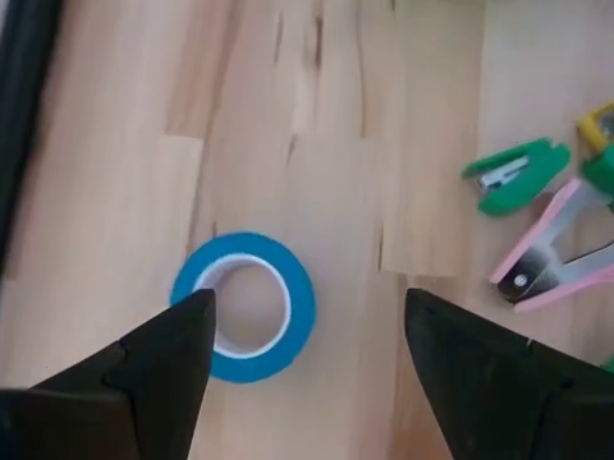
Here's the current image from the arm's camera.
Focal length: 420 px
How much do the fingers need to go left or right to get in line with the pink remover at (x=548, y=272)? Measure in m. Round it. 0.10 m right, more or less.
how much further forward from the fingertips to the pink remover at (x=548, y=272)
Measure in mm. Something like 56 mm.
